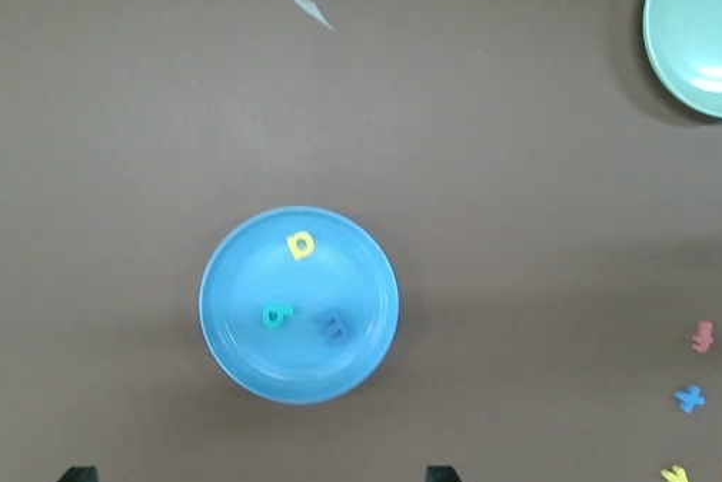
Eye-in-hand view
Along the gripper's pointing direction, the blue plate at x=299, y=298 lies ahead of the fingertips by 16.0 in.
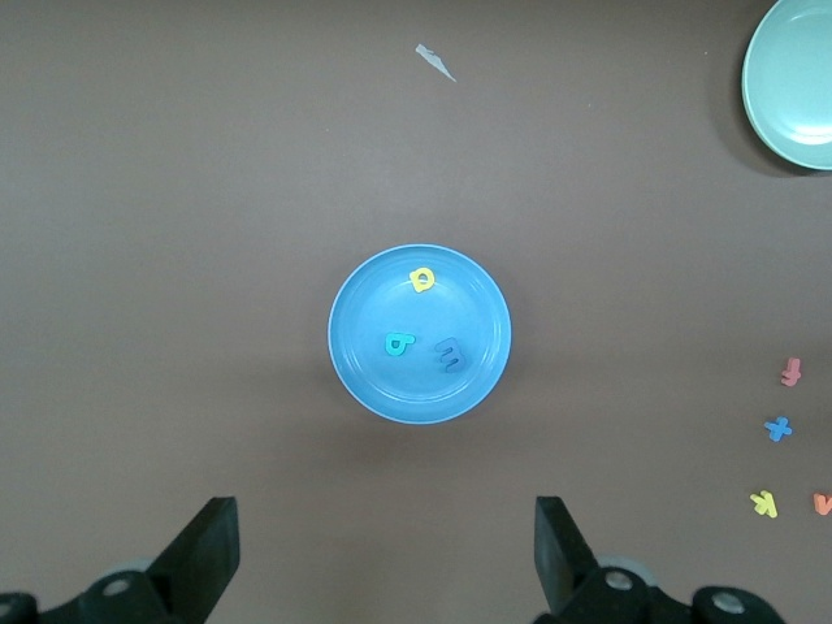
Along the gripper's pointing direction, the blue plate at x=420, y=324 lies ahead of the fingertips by 15.9 in.
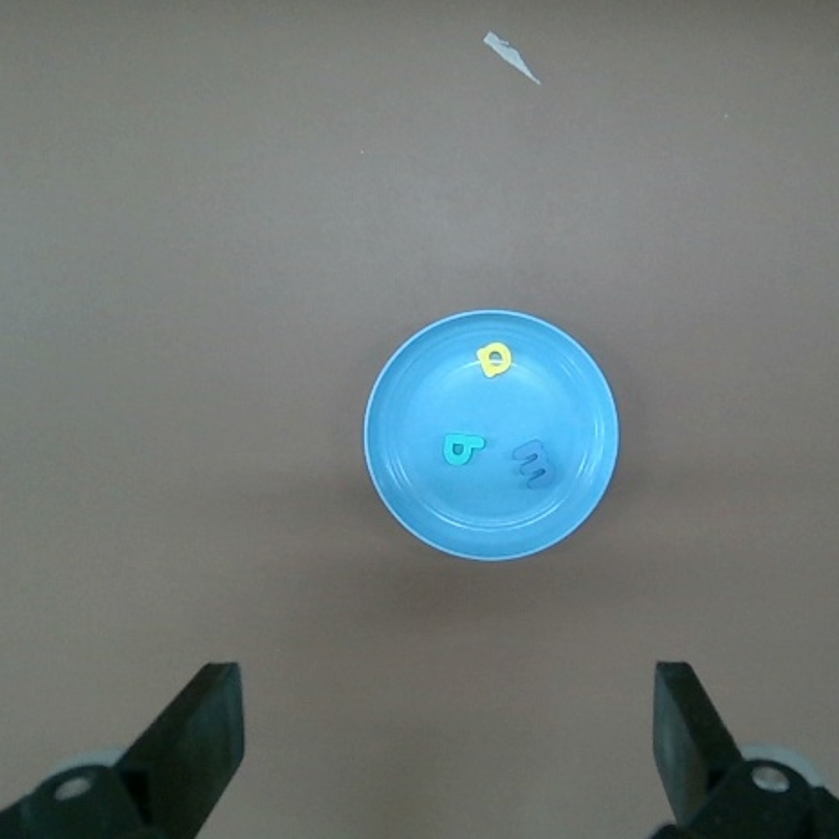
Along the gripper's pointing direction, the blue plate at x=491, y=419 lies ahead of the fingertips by 15.8 in.
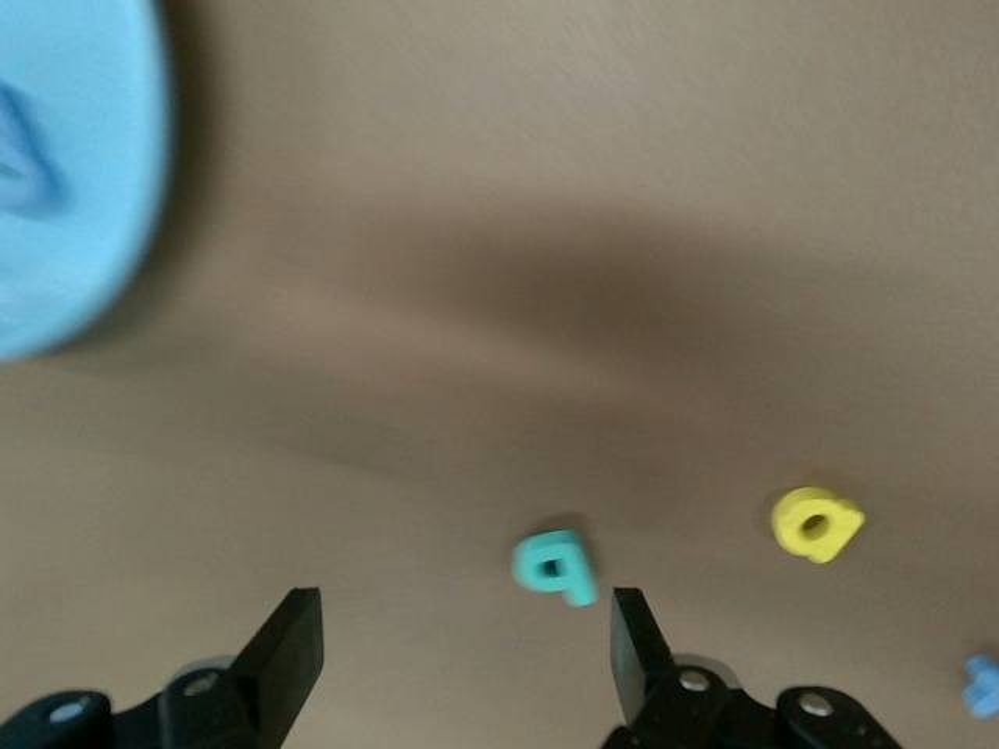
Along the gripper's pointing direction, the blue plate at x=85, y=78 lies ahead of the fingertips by 1.0 in.
